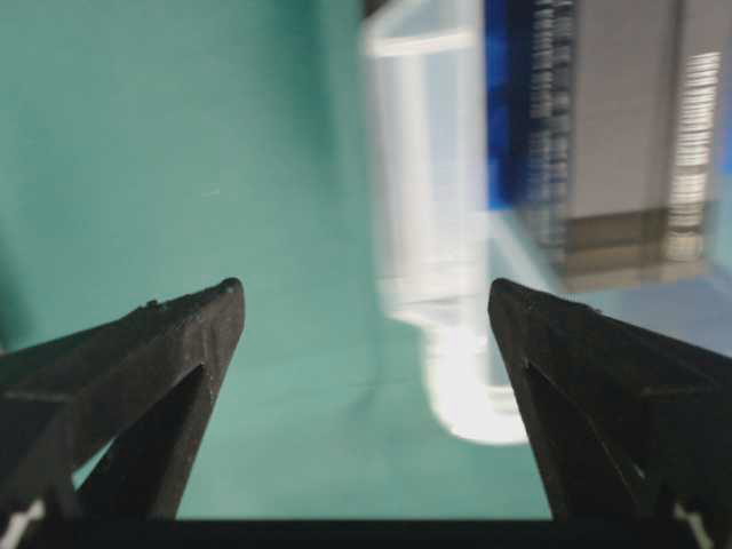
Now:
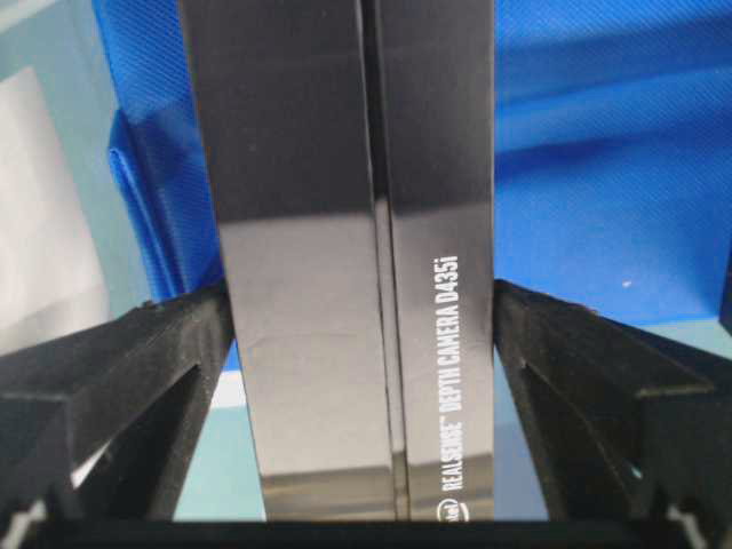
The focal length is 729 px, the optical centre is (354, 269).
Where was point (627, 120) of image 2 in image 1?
out of view
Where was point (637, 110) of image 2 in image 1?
out of view
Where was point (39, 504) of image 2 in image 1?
on the gripper
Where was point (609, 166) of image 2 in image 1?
out of view
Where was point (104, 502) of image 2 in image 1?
on the gripper
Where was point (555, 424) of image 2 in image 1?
on the gripper
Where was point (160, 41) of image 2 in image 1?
out of view
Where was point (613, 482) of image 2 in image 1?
on the gripper
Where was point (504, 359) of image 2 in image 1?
on the gripper
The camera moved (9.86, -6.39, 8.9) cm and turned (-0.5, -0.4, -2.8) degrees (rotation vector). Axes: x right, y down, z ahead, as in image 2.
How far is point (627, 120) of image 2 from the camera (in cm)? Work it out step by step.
Same point in image 1: out of view, so can't triangulate
Depth by eye ~ 22.2 cm
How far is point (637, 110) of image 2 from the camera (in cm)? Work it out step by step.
Same point in image 1: out of view, so can't triangulate
Depth by eye ~ 22.1 cm
